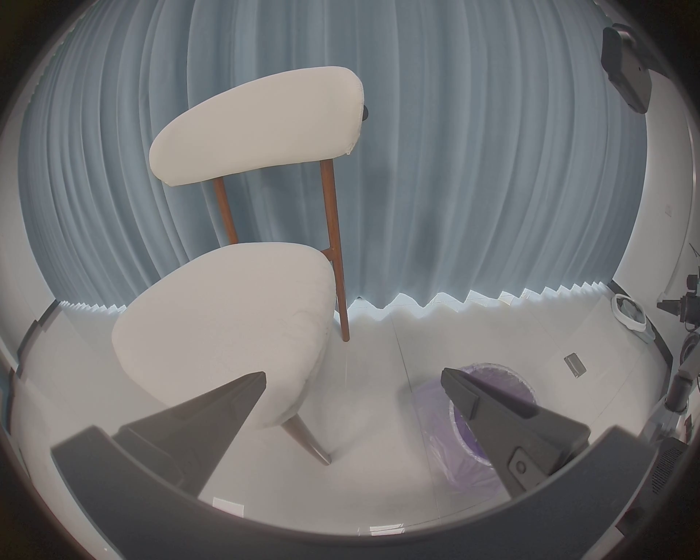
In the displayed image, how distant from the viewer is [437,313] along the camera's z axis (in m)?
0.806

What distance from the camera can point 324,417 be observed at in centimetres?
46.6

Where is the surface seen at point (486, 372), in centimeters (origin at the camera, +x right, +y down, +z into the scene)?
(30.6, 20.5, 34.5)

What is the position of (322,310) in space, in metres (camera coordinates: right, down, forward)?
(-0.035, 0.037, 0.230)

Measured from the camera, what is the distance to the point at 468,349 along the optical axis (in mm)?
638

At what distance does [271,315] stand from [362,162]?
19.61 inches

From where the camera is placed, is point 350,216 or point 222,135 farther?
point 350,216

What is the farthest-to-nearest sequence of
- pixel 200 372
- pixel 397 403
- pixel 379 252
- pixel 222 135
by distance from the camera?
pixel 379 252, pixel 397 403, pixel 222 135, pixel 200 372

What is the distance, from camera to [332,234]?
423 mm

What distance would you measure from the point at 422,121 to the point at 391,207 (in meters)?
0.283

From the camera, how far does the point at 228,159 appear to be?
29.4 cm

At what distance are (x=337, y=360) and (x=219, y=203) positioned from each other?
1.966ft

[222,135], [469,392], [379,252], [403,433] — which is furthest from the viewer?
[379,252]

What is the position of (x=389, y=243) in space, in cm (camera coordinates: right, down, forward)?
(12.5, -12.0, 59.0)

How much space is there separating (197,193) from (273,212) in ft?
0.966

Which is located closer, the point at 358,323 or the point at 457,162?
the point at 457,162

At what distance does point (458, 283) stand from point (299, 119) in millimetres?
817

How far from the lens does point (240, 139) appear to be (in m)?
0.263

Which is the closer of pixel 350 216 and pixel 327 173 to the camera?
pixel 327 173

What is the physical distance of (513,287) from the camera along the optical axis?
78.2 cm

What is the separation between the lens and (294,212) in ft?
1.883

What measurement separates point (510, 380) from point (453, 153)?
60.7 centimetres

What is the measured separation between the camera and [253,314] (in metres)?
0.217
